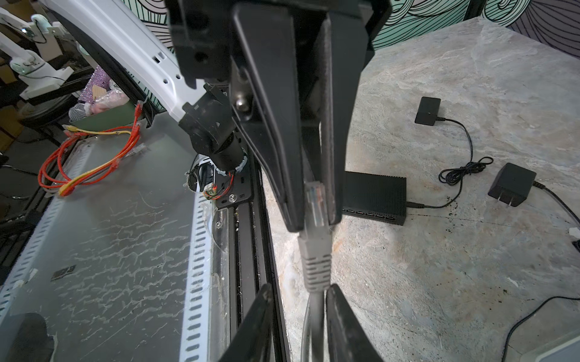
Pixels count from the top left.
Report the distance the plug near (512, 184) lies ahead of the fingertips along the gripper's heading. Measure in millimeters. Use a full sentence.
The along-axis distance from the fingertips to the plug near (512, 184) works out to 189 mm.
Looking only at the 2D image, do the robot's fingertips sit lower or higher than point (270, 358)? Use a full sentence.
In the 2D image, the robot's fingertips appear higher than point (270, 358).
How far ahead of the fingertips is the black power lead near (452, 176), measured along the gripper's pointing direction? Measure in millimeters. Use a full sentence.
Projected onto the approach axis, the distance from the fingertips to the black power lead near (452, 176) comes to 233 mm.
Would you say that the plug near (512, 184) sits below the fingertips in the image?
No.
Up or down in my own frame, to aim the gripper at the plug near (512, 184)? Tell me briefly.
It's down in the gripper's frame.
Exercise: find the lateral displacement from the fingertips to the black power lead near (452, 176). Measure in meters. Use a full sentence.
For the fingers to line up with the black power lead near (452, 176), the hand should shift 0.252 m right.
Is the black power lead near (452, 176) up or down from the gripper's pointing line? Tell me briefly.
Move the gripper down.
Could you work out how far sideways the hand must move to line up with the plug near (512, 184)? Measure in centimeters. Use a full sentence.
The sideways correction needed to align the end effector with the plug near (512, 184) is 30.5 cm right.
